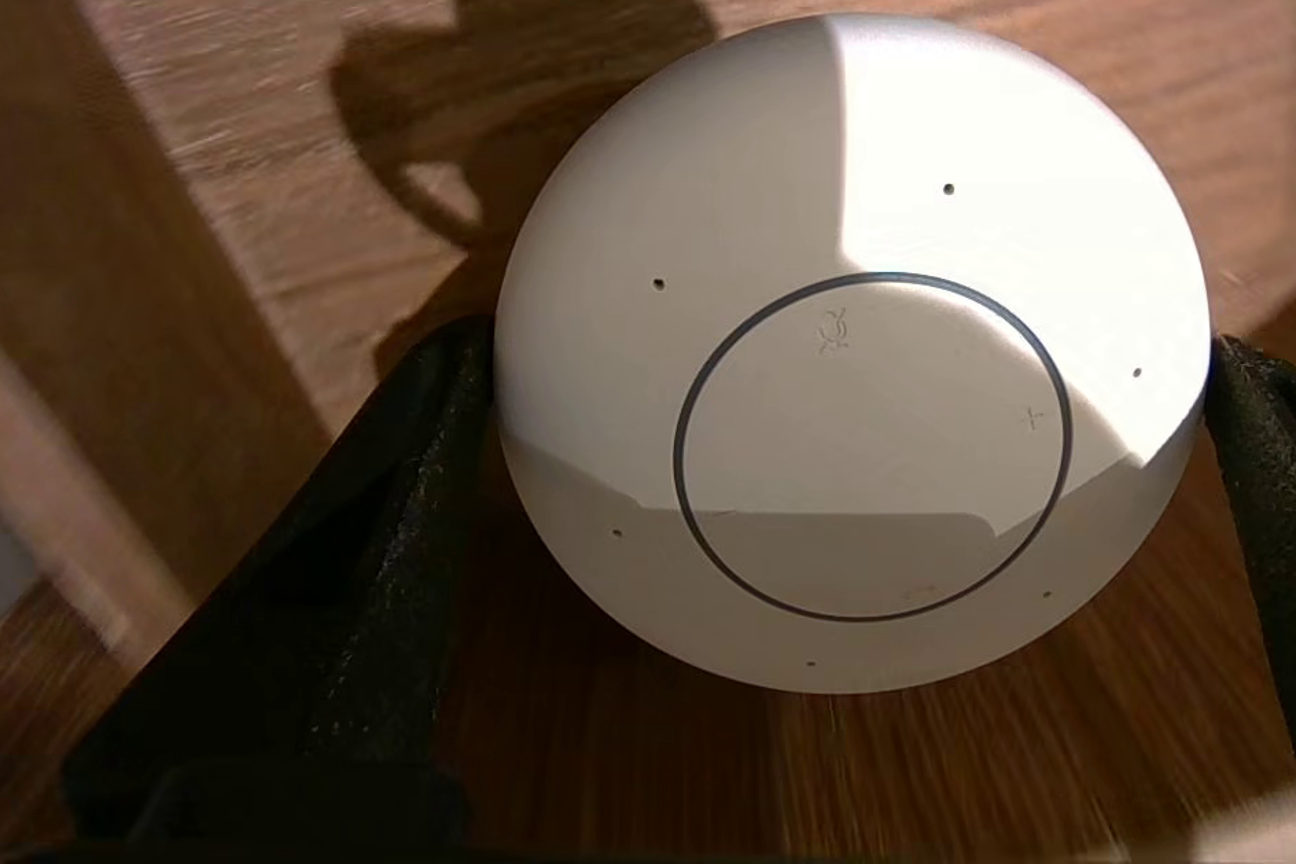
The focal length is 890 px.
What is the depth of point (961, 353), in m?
0.108
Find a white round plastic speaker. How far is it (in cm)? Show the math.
Pixel: (850, 360)
Opposite edges: (496, 353), (1207, 353)
Size in the image = 1207 - 496 = 711 px
Real size: about 9.4 cm
Distance from the camera = focal length * real size / size in the image = 890 * 9.4 / 711 = 11.8 cm
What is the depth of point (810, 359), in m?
0.108
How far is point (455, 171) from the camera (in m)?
0.161
